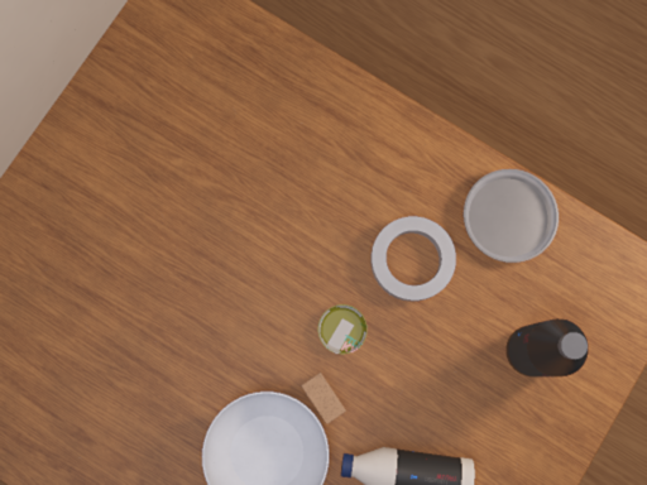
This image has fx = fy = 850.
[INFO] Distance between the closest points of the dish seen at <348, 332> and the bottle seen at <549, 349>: 190 millimeters
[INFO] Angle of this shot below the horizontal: 81°
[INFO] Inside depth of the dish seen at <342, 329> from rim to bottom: 9 millimeters
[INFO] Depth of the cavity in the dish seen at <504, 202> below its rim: 17 millimeters
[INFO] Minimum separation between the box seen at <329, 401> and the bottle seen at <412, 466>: 42 millimeters
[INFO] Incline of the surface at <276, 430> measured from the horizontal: 0°
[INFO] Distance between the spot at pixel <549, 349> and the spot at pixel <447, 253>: 209 millimeters
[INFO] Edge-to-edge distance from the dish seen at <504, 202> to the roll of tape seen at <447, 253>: 25 millimeters
